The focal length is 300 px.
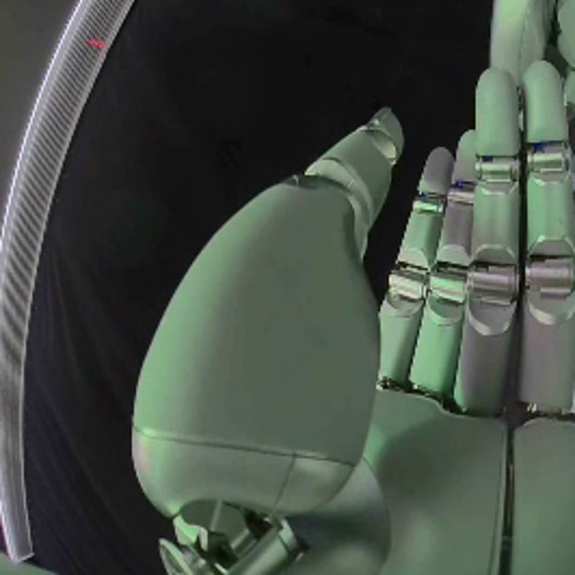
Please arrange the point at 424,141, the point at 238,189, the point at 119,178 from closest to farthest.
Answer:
the point at 424,141 → the point at 238,189 → the point at 119,178

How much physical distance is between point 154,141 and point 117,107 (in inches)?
11.22

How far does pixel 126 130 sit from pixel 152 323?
0.512 m

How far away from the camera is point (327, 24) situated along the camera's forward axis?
1.995ft

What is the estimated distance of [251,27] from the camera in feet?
2.278

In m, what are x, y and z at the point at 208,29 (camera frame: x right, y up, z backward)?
(-0.279, 0.620, -0.758)

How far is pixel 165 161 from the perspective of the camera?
76.6cm

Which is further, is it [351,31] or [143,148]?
[143,148]

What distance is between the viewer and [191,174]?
2.384 ft

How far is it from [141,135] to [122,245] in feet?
0.897

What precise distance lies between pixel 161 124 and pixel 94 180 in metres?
0.329

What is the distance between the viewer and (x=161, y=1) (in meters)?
0.882

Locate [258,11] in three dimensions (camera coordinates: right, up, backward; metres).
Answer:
(-0.115, 0.622, -0.692)

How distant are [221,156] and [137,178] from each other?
1.009 feet

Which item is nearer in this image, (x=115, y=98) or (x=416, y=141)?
(x=416, y=141)

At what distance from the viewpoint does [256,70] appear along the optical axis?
26.60 inches

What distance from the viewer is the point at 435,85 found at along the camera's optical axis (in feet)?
1.667

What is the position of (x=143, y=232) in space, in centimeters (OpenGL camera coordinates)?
(-40.4, 10.7, -77.7)

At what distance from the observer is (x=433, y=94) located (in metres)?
0.510

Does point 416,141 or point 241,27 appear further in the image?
point 241,27

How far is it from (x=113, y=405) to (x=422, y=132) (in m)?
1.001

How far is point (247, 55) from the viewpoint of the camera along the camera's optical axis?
0.691 metres

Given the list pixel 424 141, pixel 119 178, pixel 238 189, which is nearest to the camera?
pixel 424 141
